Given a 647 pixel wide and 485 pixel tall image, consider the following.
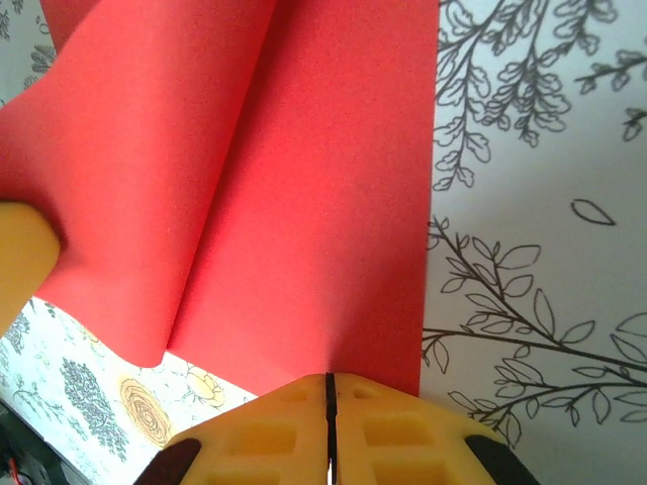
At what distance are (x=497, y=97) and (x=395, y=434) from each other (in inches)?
2.33

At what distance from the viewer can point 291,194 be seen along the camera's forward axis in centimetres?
7.7

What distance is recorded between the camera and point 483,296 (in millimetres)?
66

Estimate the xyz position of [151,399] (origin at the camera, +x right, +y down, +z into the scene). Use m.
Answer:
(-0.070, 0.063, 0.157)

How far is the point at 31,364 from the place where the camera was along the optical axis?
9.41 inches

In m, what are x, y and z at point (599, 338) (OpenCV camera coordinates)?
(0.041, 0.014, 0.058)

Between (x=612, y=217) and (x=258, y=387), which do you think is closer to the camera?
(x=612, y=217)

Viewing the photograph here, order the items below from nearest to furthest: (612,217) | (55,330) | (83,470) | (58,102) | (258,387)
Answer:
(612,217)
(58,102)
(258,387)
(55,330)
(83,470)

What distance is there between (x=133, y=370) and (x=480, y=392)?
13.7 centimetres

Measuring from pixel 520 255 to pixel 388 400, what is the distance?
3.7 centimetres

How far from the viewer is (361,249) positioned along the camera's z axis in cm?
7.4

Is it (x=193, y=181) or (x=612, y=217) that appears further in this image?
(x=193, y=181)

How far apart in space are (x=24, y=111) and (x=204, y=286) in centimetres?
5.3

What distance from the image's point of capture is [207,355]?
4.58 inches

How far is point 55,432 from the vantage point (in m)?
0.267

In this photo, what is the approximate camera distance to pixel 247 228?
8.7 centimetres

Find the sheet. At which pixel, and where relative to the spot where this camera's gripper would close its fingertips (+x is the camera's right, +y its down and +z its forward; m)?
[313, 182], offset (-0.004, -0.047, -0.020)

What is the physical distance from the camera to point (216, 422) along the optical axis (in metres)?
0.068
